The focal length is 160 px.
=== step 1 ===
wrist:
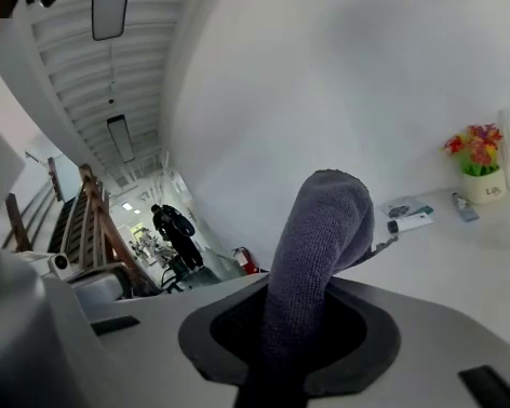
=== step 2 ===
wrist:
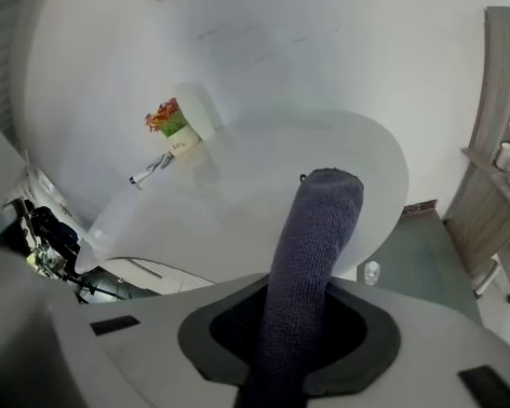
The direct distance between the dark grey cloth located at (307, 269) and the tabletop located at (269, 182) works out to 0.174 m.
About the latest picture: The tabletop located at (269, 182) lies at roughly 0.238 m from the camera.
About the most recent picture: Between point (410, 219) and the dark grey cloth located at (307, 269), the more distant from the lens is point (410, 219).
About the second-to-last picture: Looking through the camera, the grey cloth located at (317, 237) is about 0.078 m away.
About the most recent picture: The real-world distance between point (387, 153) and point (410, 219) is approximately 0.947 m.
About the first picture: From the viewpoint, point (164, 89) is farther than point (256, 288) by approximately 1.593 m.
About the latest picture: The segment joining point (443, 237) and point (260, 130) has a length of 1.133 m.
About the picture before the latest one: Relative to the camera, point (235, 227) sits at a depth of 1.840 m.
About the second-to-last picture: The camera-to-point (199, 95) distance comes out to 1.113 m.
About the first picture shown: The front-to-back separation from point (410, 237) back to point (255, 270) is 1.629 m.
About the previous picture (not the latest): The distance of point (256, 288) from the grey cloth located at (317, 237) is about 0.043 m.
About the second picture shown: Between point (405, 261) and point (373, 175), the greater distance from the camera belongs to point (405, 261).
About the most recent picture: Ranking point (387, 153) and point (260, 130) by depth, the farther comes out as point (260, 130).
